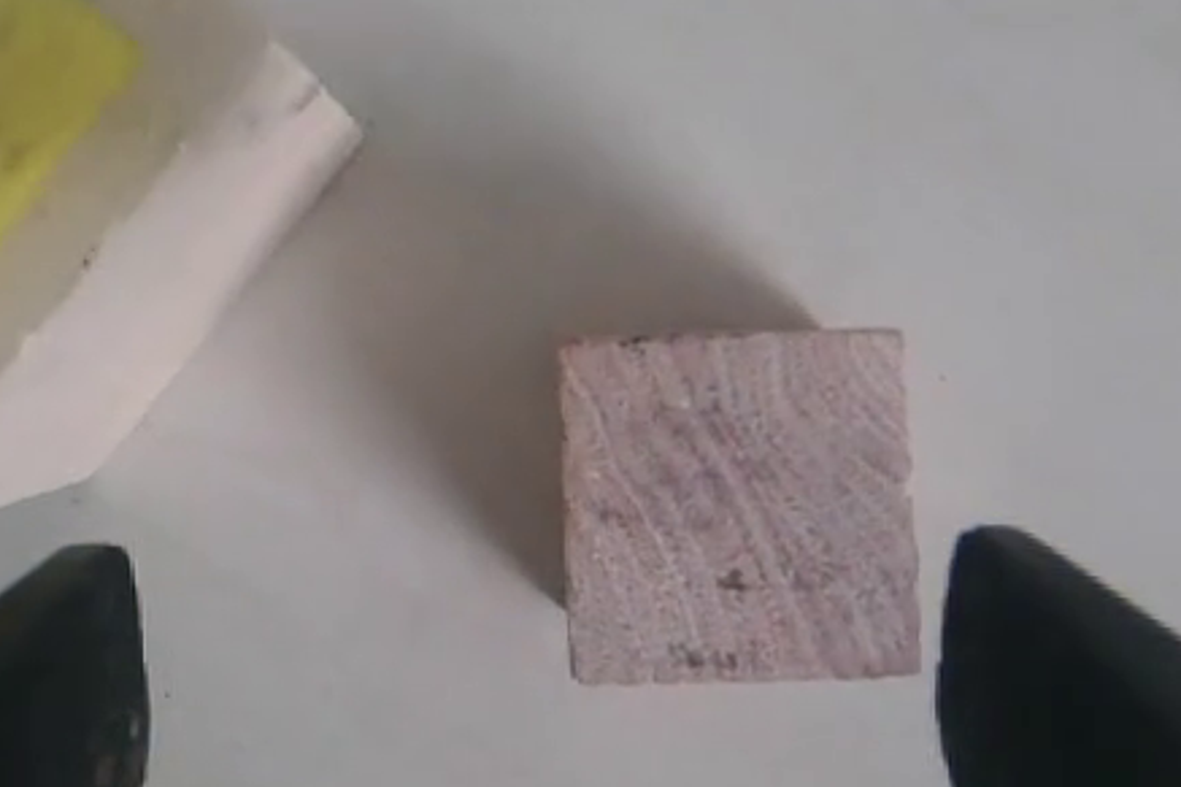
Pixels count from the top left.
width (the tiny cube at (739, 539)): 4.8 cm
the tiny cube at (739, 539) depth (from camera): 18.8 cm
